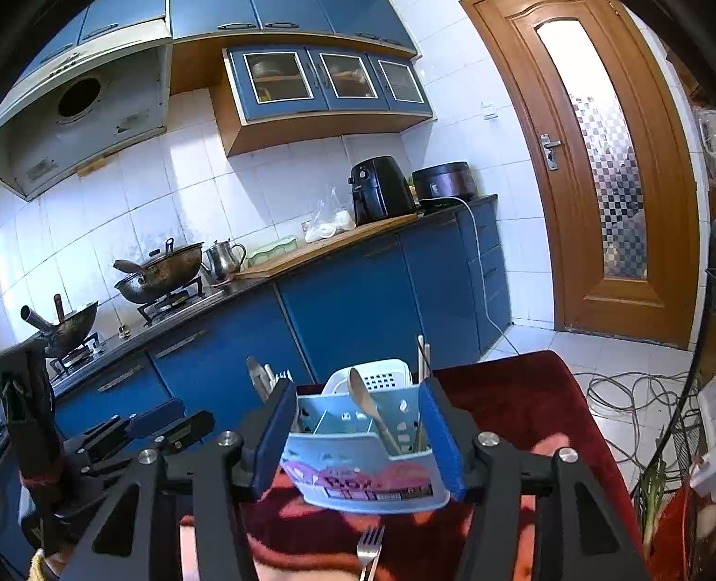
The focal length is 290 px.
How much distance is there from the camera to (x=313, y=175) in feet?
4.374

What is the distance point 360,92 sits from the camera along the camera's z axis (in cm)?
110.3

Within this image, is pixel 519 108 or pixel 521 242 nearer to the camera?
pixel 519 108

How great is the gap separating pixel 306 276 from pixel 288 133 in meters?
0.750

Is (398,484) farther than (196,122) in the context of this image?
No

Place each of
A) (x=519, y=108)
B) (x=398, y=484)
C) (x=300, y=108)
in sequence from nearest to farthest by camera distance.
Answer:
(x=398, y=484)
(x=300, y=108)
(x=519, y=108)

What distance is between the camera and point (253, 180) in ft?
3.824

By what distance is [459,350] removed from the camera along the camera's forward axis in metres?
1.237

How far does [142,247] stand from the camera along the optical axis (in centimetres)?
89.8

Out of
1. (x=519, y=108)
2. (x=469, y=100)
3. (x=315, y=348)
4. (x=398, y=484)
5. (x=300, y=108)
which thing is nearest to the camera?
(x=398, y=484)

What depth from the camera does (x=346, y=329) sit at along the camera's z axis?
2.853 feet

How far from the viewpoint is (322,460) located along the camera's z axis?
0.806ft

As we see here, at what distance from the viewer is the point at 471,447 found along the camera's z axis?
0.240 ft

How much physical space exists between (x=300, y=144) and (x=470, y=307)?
44.92 inches

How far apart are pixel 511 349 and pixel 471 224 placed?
68.8 cm

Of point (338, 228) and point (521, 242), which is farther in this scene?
point (521, 242)

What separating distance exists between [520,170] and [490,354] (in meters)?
0.978

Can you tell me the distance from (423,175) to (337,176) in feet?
1.439

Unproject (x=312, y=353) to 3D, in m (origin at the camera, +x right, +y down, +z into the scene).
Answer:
(-0.132, 0.179, 0.802)

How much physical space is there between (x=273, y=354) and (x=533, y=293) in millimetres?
1390

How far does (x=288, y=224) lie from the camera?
4.179 ft

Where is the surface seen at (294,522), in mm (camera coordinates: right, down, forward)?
(-79, 284, 260)

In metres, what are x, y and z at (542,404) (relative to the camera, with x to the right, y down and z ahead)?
(0.269, 0.159, 0.327)
